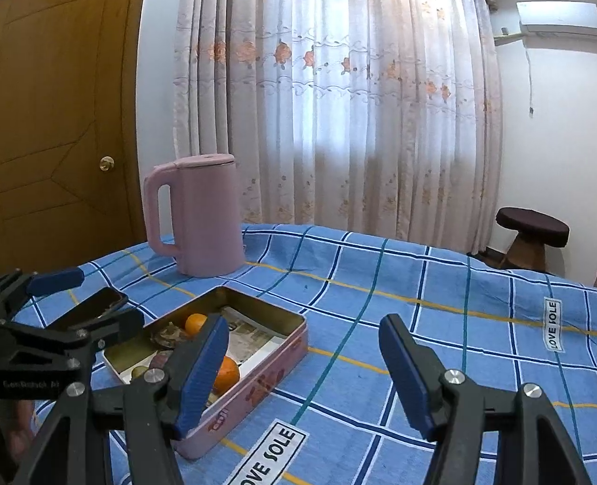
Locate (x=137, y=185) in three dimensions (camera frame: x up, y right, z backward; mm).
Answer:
(233, -654, -1020)

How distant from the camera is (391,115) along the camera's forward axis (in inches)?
53.17

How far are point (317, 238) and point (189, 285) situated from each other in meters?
0.249

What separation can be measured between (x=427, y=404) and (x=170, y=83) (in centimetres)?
115.3

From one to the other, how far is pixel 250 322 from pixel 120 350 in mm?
178

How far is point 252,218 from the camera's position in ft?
3.888

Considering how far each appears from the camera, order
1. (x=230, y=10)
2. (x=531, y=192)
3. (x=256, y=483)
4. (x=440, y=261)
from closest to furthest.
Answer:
(x=256, y=483) → (x=440, y=261) → (x=230, y=10) → (x=531, y=192)

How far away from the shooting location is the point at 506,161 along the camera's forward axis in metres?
1.922

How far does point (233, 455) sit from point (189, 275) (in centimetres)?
37.1

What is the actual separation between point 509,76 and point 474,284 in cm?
248.1

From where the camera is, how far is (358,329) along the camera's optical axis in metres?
0.365

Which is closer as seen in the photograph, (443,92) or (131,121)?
(131,121)

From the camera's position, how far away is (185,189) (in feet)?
1.514

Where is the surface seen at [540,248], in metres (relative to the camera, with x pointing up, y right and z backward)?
(-0.043, 1.687, -1.483)

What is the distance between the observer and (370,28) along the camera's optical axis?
1.156 metres

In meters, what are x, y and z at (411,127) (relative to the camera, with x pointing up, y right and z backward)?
(0.636, 0.625, -1.420)

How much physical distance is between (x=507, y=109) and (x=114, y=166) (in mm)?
2765

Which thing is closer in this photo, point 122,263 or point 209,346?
point 209,346

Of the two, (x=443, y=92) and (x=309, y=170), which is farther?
(x=443, y=92)

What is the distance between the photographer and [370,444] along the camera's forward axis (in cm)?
20.2

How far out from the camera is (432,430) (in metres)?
0.062

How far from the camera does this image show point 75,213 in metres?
0.880

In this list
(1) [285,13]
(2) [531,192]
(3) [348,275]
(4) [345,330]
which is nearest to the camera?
(4) [345,330]
